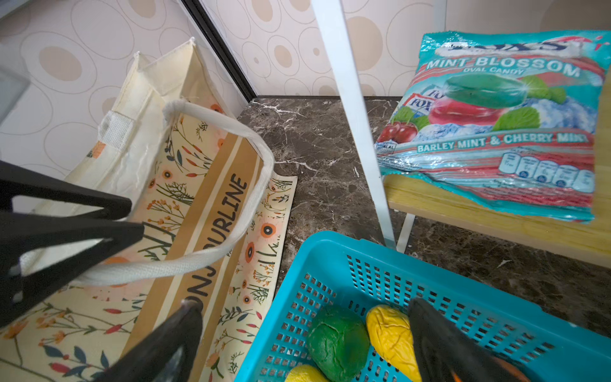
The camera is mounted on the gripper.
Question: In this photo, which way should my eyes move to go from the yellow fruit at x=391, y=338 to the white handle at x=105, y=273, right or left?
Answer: left

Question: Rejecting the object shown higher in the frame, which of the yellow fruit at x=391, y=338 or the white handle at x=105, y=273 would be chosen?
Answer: the yellow fruit

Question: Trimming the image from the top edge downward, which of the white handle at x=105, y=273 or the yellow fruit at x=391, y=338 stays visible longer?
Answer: the yellow fruit

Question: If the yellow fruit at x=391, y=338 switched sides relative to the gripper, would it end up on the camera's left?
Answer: yes

